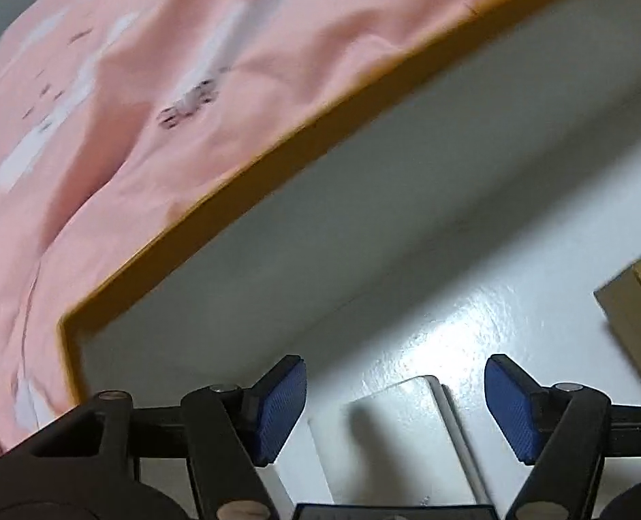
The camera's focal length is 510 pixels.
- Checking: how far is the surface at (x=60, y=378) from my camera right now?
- 268 mm
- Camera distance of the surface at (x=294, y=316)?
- 226 mm
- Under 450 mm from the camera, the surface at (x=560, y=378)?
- yes
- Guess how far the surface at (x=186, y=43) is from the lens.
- 378 mm
